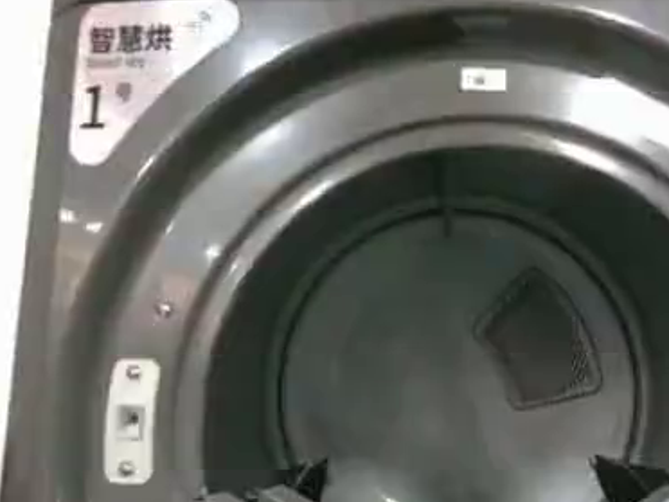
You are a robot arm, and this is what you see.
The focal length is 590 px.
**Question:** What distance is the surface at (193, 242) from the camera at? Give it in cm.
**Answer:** The camera is 19.6 centimetres from the surface at (193, 242).

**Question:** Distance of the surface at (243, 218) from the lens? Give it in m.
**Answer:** I'd say 0.195 metres.

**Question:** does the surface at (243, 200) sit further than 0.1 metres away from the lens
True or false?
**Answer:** true

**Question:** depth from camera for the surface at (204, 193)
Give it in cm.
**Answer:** It's roughly 19.8 centimetres from the lens.

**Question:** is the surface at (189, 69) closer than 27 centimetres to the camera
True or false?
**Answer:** true

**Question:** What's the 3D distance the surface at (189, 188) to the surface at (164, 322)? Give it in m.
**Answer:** I get 0.043 metres.

